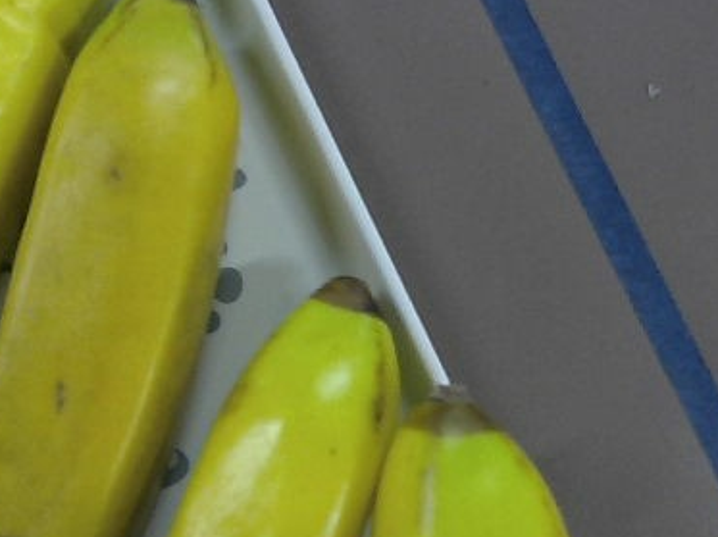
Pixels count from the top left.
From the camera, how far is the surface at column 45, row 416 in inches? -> 6.1 in
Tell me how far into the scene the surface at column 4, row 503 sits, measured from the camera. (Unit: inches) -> 6.0 in
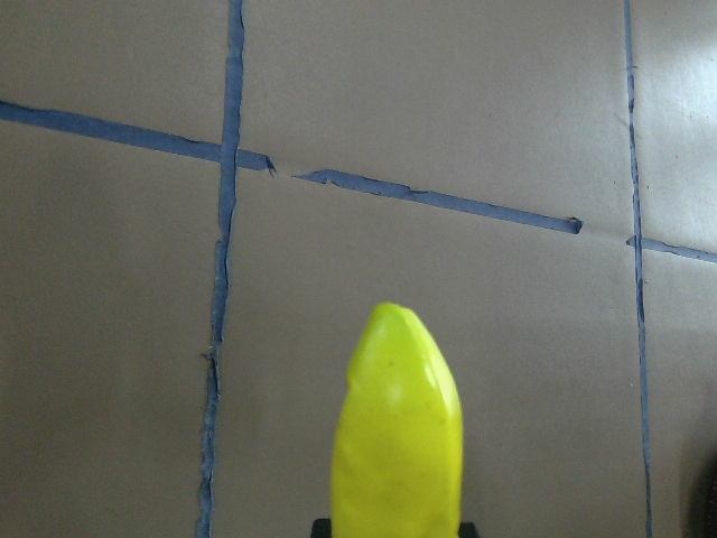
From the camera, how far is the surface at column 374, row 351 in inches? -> 5.8 in
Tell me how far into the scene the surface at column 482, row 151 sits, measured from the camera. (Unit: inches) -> 15.5 in
